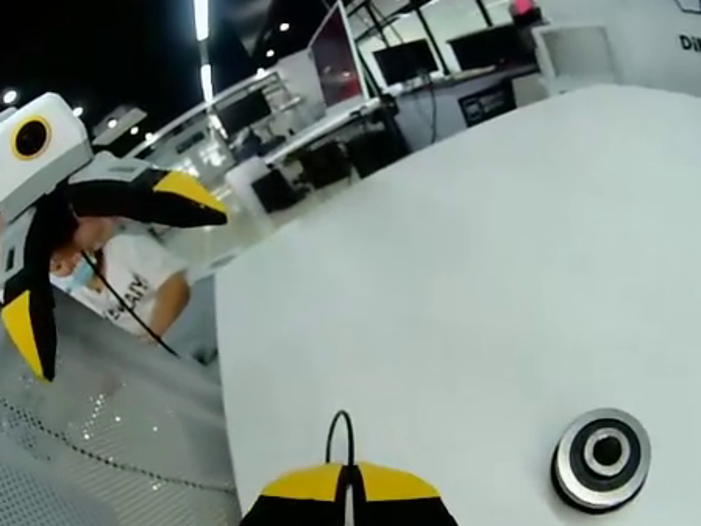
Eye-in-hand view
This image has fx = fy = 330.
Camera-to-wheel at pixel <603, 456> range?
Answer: Roughly 8.0 centimeters.
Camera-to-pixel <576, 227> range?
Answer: Roughly 22.8 centimeters.
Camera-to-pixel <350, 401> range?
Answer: Roughly 18.3 centimeters.
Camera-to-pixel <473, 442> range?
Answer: Roughly 13.0 centimeters.
